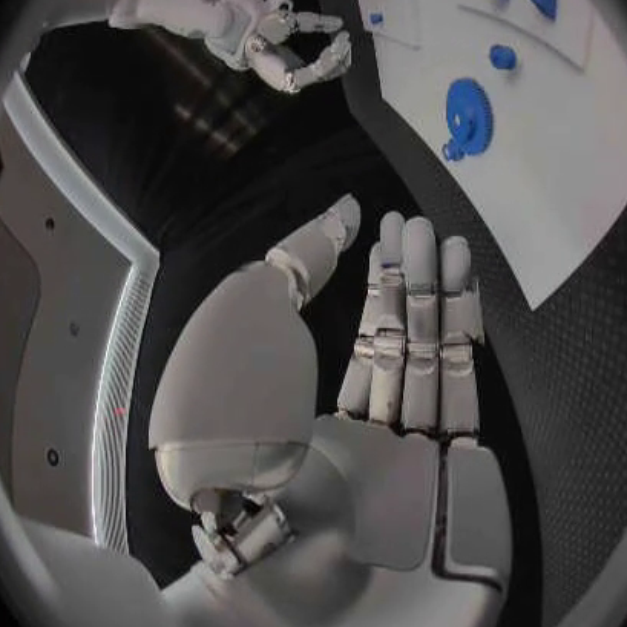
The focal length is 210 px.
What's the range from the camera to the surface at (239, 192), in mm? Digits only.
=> 1345
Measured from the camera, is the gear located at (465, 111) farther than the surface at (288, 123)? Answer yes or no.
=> no
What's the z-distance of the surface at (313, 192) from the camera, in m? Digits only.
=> 0.986
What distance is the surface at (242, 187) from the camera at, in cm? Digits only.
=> 135.1
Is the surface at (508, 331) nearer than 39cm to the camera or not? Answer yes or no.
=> yes
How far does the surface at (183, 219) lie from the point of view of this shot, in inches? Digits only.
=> 60.0
